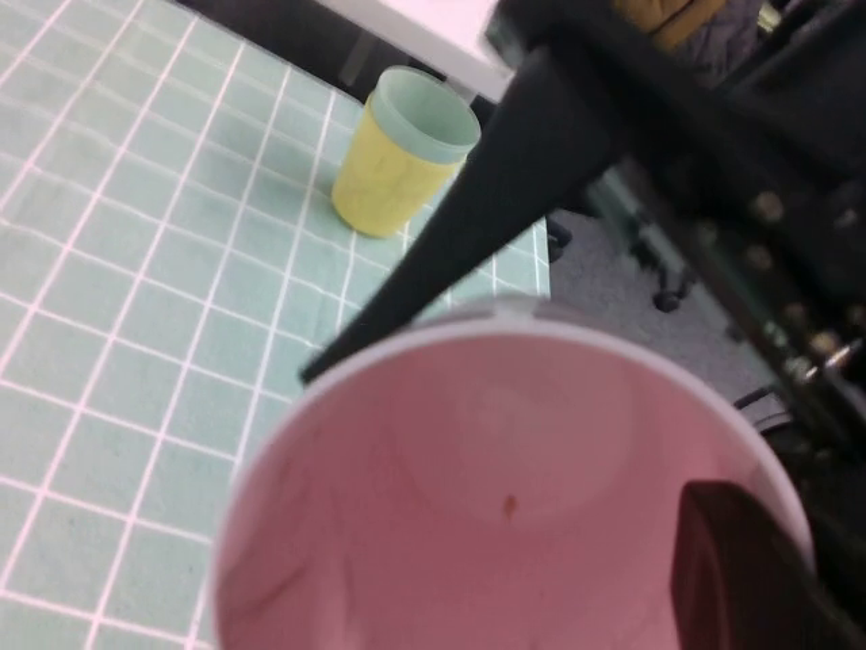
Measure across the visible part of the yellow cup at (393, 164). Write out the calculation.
Actual size ≈ 11.8 cm
Edge pixels: (353, 229), (444, 85)
Size in pixels = sqrt((444 - 353)^2 + (229 - 85)^2) = 170 px
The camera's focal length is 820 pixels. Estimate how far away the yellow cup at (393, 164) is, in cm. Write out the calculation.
Distance = focal length * actual size / size in pixels = 820 * 11.8 / 170 = 56.9 cm
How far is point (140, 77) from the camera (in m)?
0.570
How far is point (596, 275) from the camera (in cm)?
211.5
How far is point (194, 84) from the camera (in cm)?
59.7
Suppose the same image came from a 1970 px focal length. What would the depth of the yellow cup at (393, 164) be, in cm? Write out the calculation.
Distance = focal length * actual size / size in pixels = 1970 * 11.8 / 170 = 136.7 cm
